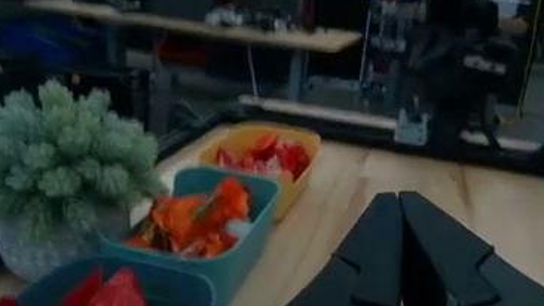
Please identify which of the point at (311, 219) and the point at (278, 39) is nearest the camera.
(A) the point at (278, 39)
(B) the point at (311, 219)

B

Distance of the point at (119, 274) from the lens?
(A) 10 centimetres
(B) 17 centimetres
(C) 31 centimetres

C

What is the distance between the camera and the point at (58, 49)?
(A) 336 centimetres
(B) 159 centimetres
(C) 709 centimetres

A

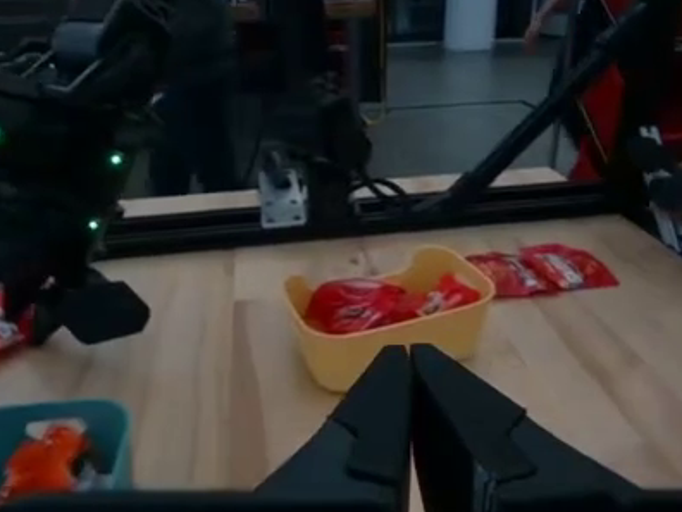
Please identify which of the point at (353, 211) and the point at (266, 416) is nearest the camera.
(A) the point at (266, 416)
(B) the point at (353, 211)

A

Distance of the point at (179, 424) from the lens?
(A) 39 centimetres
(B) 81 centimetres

A

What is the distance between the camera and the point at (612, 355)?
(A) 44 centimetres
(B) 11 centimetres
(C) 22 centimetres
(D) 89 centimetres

A

